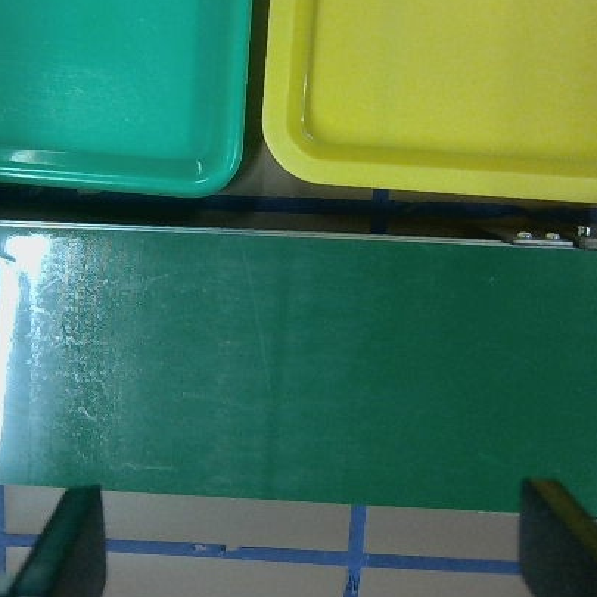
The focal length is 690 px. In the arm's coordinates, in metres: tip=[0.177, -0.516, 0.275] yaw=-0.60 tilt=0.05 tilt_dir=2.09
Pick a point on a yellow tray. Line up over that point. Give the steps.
Yellow tray: at (478, 44)
Spot straight below the gripper: (296, 322)
Error right in the picture: about 0.110 m
Error up in the picture: about 0.154 m
Picture right, in the arm's axes = (cos(yaw), sin(yaw)) = (cos(-0.60), sin(-0.60)) = (0.825, -0.565)
Picture up, in the arm's axes = (-sin(yaw), cos(yaw)) = (0.565, 0.825)
Move = error right * picture right + error up * picture up = 0.110 * (0.825, -0.565) + 0.154 * (0.565, 0.825) = (0.178, 0.065) m
New position = tip + move = (0.177, -0.516) + (0.178, 0.065) = (0.355, -0.451) m
Distance to move = sqrt(0.178^2 + 0.065^2) = 0.189 m
Lined up before the move (within 0.02 m)? 0.189 >= 0.02, so no
